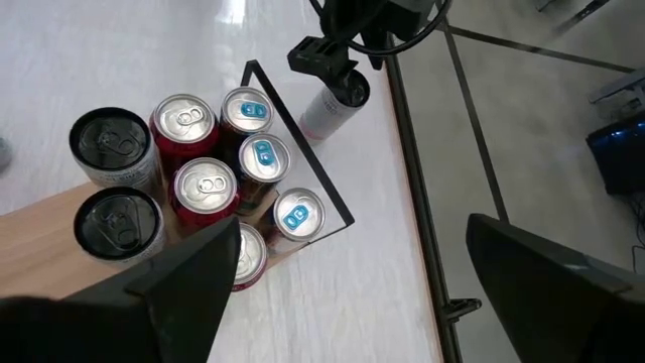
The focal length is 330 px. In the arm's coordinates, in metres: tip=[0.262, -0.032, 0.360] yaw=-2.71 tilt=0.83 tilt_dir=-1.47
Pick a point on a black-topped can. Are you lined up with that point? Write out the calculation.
Black-topped can: pixel (111, 136)
Spot straight below the gripper: (233, 302)
Gap right in the picture ~ -0.127 m
Gap up in the picture ~ 0.108 m
Picture right, in the arm's axes = (cos(yaw), sin(yaw)) = (cos(-2.71), sin(-2.71)) = (-0.908, -0.418)
Picture up, in the arm's axes = (-sin(yaw), cos(yaw)) = (0.418, -0.908)
Move = gap right * picture right + gap up * picture up = -0.127 * (-0.908, -0.418) + 0.108 * (0.418, -0.908) = (0.160, -0.045) m
New position = tip + move = (0.262, -0.032) + (0.160, -0.045) = (0.422, -0.077) m
Distance to move = sqrt(0.160**2 + (-0.045)**2) = 0.166 m
Lined up (within 0.02 m)? 0.166 >= 0.02, so no
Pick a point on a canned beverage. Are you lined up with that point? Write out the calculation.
Canned beverage: pixel (119, 228)
Spot straight below the gripper: (233, 302)
Gap right in the picture ~ -0.106 m
Gap up in the picture ~ 0.037 m
Picture right, in the arm's axes = (cos(yaw), sin(yaw)) = (cos(-2.71), sin(-2.71)) = (-0.908, -0.418)
Picture up, in the arm's axes = (-sin(yaw), cos(yaw)) = (0.418, -0.908)
Move = gap right * picture right + gap up * picture up = -0.106 * (-0.908, -0.418) + 0.037 * (0.418, -0.908) = (0.112, 0.011) m
New position = tip + move = (0.262, -0.032) + (0.112, 0.011) = (0.374, -0.021) m
Distance to move = sqrt(0.112**2 + 0.011**2) = 0.113 m
Lined up (within 0.02 m)? 0.113 >= 0.02, so no
